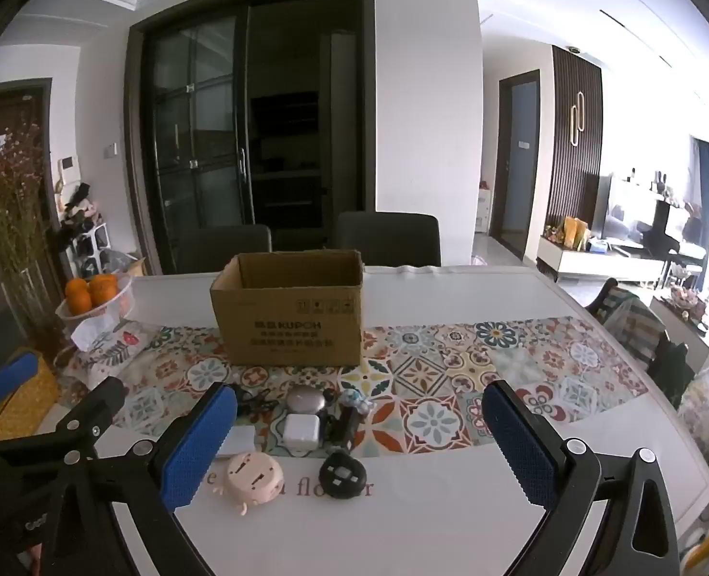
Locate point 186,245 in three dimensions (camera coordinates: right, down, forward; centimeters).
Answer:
(-57.4, -14.8, 89.2)

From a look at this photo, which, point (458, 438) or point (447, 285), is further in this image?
point (447, 285)

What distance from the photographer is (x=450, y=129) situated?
4.568 ft

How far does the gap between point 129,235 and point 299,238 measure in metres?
1.569

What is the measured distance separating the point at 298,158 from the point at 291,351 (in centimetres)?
218.7

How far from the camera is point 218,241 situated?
0.885 meters

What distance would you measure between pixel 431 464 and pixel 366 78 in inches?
63.53

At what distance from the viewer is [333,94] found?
58.59 inches

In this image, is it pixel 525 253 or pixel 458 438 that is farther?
pixel 525 253

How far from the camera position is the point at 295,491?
28.3 cm

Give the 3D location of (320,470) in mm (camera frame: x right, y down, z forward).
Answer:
(-39, 207, 290)

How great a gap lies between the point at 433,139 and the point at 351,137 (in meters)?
0.486

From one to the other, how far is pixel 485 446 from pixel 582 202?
3.046 meters

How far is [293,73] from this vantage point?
1.505 meters

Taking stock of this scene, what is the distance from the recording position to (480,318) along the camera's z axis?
0.605 metres

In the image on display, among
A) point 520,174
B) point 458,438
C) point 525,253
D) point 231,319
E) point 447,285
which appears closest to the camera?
point 458,438

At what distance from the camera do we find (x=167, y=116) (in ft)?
4.503

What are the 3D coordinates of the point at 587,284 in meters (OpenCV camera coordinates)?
(2.293, -0.059, 2.270)

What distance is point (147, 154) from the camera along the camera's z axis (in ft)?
4.759

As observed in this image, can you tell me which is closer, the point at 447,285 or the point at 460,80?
the point at 447,285

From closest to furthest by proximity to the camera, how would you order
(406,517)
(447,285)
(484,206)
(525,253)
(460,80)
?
(406,517) < (447,285) < (460,80) < (525,253) < (484,206)

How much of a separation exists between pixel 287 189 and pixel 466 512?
2.569 meters

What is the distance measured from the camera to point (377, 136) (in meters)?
1.410
